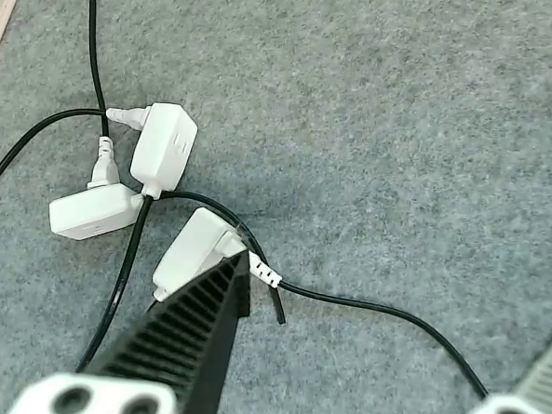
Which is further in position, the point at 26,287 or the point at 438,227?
the point at 26,287

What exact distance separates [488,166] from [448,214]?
0.106ft

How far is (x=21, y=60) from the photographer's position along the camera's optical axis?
324mm

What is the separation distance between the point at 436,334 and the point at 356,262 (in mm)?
51

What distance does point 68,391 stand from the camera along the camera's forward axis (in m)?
0.074

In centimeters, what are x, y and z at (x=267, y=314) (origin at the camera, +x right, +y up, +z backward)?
(-0.5, -6.0, -23.4)

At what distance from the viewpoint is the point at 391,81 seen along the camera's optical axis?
246 mm

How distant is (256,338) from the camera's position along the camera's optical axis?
0.762ft

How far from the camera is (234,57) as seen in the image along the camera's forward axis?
0.910 ft

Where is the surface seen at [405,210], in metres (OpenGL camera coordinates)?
(0.069, -0.002, -0.227)

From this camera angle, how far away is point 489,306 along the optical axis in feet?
0.682

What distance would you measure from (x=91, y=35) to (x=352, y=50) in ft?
0.629

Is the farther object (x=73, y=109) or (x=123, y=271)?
(x=73, y=109)

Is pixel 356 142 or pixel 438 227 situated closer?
pixel 438 227

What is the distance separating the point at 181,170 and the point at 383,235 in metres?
0.127

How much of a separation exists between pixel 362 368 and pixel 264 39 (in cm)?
20.7

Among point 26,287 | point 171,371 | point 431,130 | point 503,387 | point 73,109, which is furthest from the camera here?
point 73,109

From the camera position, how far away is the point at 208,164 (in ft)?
0.866

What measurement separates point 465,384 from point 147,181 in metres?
0.196

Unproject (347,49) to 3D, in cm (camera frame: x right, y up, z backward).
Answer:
(4.4, 9.6, -25.8)

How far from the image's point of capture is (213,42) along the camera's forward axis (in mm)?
284

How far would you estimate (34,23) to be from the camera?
32.9cm

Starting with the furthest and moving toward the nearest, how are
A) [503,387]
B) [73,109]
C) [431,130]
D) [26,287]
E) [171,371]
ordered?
1. [73,109]
2. [26,287]
3. [431,130]
4. [503,387]
5. [171,371]
